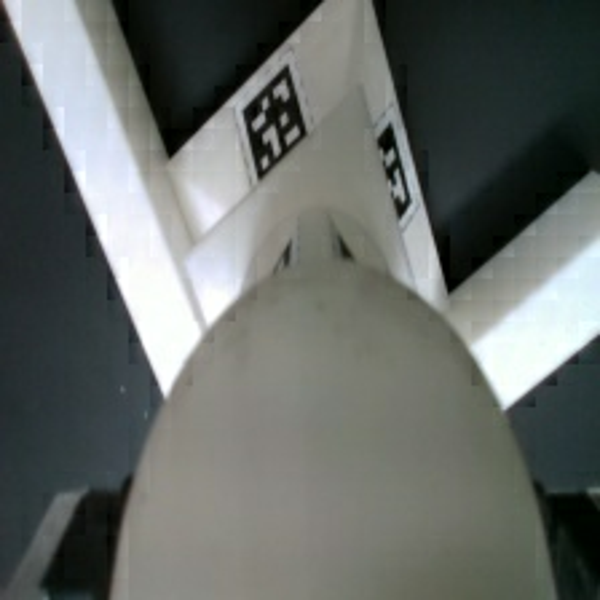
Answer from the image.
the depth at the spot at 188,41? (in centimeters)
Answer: 16.7 cm
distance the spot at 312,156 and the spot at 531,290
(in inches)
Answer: 3.7 in
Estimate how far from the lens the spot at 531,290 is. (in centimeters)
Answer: 15.7 cm
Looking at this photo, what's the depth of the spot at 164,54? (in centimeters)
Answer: 16.8 cm
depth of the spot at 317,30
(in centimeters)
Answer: 15.6 cm
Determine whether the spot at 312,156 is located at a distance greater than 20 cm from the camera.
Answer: no
